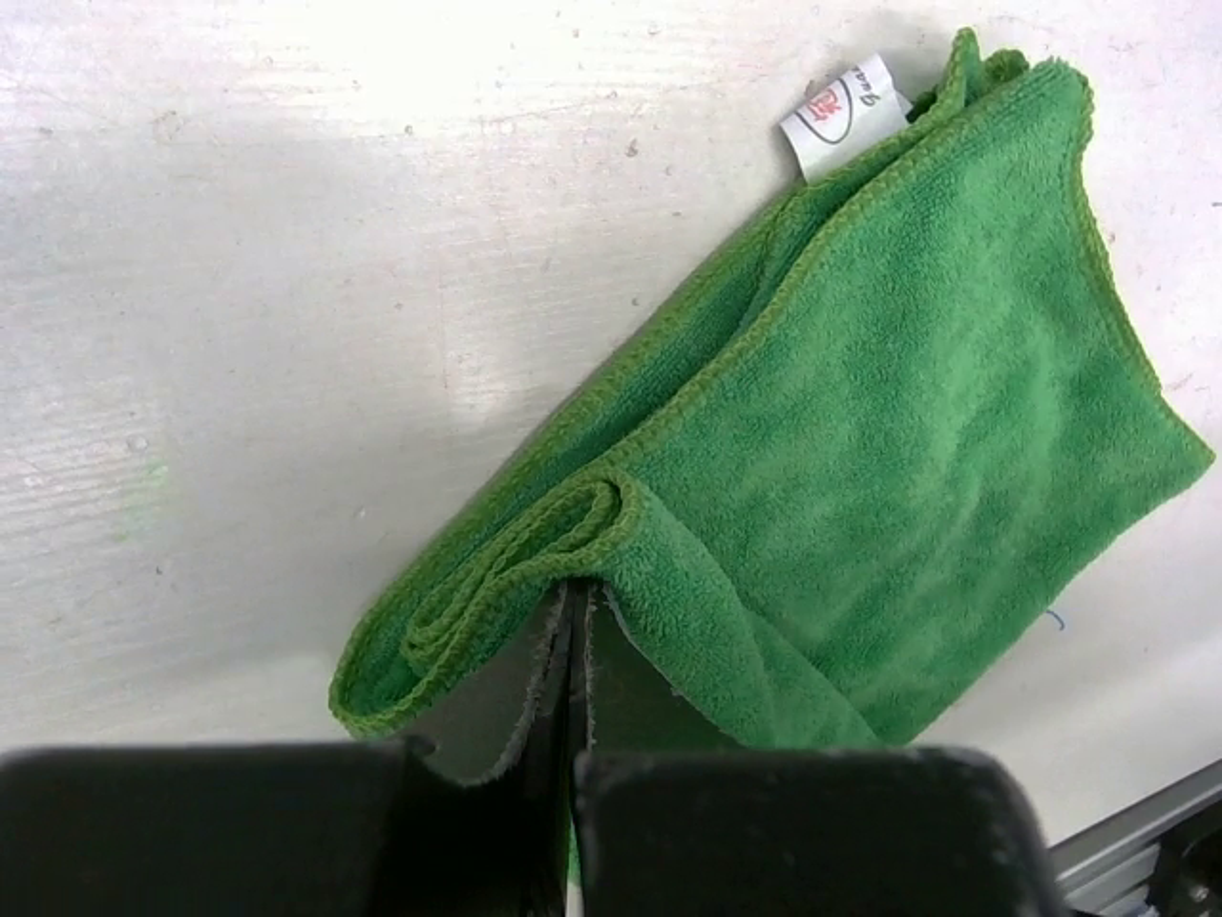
Estimate the camera's range to the white label at (860, 109). Give it in cm.

16 cm.

